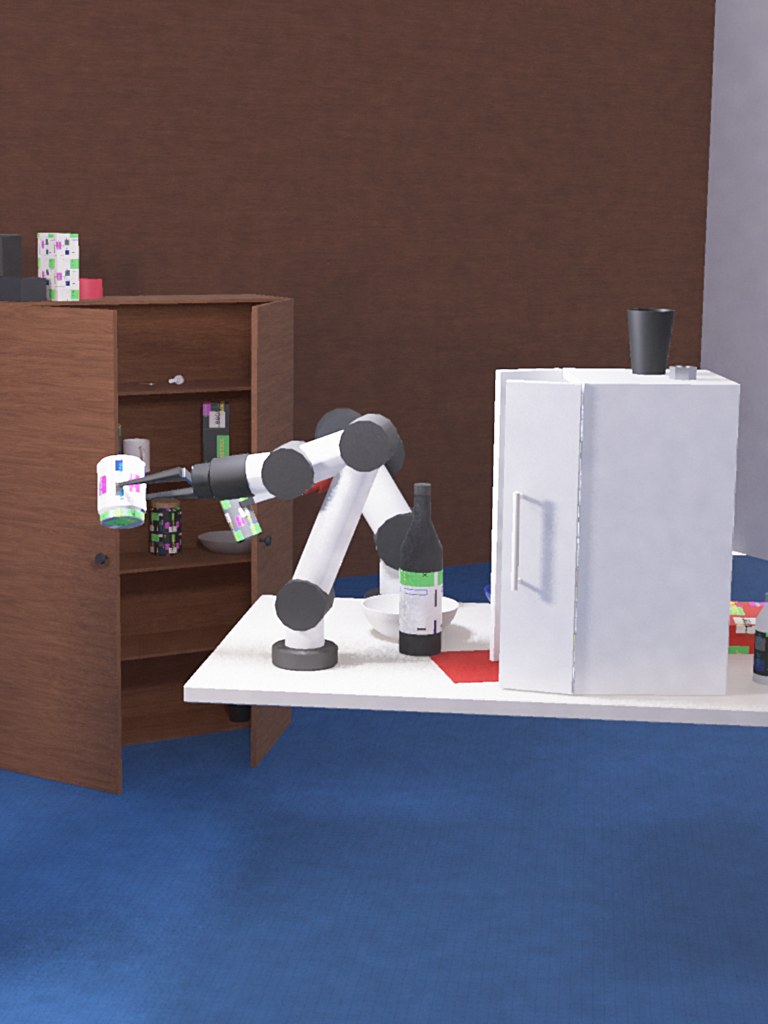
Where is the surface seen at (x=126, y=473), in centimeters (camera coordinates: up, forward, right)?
(6.6, 315.4, -44.2)

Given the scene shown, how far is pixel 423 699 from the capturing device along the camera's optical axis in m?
2.987

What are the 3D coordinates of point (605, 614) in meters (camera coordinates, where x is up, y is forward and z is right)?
(-0.166, 2.980, 0.359)

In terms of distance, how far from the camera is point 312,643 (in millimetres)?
3147

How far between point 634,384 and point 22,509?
204.7 centimetres

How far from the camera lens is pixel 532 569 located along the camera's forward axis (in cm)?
298.0

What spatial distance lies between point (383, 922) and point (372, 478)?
1.071 metres

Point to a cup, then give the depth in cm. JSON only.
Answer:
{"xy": [650, 340], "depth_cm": 305.3}

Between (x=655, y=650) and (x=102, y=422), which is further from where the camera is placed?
(x=102, y=422)

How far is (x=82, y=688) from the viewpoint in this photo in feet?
14.702

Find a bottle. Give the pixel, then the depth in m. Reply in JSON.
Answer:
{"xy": [421, 582], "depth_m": 3.216}

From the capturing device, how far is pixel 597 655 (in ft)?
9.813

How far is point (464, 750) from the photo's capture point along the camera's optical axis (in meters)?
4.876

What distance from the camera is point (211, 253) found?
21.726ft

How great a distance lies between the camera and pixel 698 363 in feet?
25.709

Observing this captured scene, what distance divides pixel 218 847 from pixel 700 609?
1557mm

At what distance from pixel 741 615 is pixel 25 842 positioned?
1.744 m

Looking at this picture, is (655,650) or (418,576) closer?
(655,650)

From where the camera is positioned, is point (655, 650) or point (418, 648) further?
point (418, 648)
